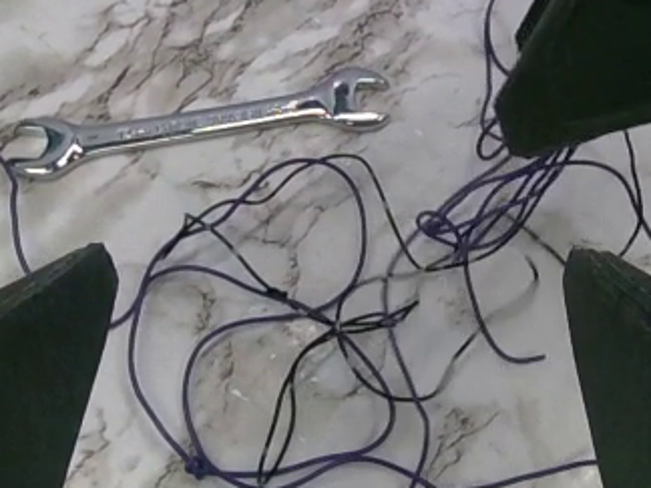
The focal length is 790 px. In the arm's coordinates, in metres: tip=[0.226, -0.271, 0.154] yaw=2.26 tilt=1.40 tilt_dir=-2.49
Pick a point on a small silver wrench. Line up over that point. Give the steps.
Small silver wrench: at (328, 103)
Spot straight below the gripper: (285, 430)
Error right in the image: about 0.009 m
Error up in the image: about 0.131 m
Image right, in the arm's axes = (cos(yaw), sin(yaw)) = (cos(2.26), sin(2.26)) = (-0.636, 0.772)
Image up, in the arm's axes = (-sin(yaw), cos(yaw)) = (-0.772, -0.636)
Move = error right * image right + error up * image up = 0.009 * (-0.636, 0.772) + 0.131 * (-0.772, -0.636) = (-0.107, -0.076) m
New position = tip + move = (0.226, -0.271) + (-0.107, -0.076) = (0.119, -0.347) m
Length of the move = sqrt((-0.107)^2 + (-0.076)^2) = 0.131 m
Lined up already (within 0.02 m)? 0.131 >= 0.02, so no
